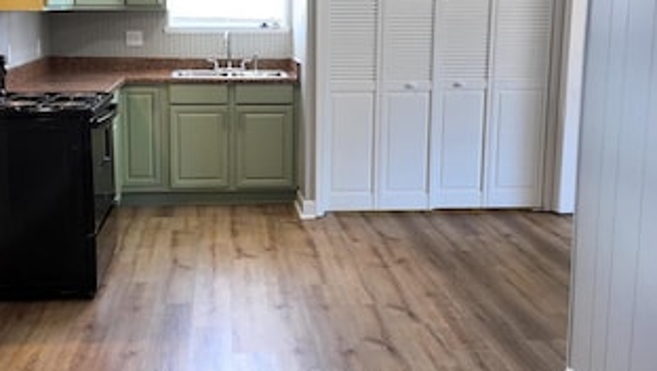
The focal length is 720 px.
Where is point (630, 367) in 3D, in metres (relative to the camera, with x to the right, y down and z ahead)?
(0.98, 0.59, 2.49)

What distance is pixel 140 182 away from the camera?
529cm

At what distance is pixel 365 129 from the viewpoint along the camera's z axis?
5.10m

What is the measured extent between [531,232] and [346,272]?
4.85 feet

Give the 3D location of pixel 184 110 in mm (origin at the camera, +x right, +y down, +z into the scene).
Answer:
(-1058, -549, 5209)

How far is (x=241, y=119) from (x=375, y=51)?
1100 millimetres

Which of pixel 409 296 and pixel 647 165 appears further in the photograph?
pixel 409 296

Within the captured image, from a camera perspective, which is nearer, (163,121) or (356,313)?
(356,313)

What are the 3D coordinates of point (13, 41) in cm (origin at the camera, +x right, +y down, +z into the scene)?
(-210, -96, 464)

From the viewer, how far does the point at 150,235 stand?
15.5ft

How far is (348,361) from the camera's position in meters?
3.11

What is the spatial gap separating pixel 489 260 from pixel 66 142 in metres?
2.50

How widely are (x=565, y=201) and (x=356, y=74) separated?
1.75 meters

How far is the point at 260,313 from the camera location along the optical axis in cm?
357

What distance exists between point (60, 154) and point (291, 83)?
7.11 feet

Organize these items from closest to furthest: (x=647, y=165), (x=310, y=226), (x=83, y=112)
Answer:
1. (x=647, y=165)
2. (x=83, y=112)
3. (x=310, y=226)

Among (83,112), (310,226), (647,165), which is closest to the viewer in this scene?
(647,165)

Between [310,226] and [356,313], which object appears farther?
[310,226]

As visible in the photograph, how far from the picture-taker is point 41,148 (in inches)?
136

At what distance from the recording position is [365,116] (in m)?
5.08

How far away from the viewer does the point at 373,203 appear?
17.2ft

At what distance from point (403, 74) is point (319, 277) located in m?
1.71

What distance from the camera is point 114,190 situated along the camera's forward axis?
4358 mm
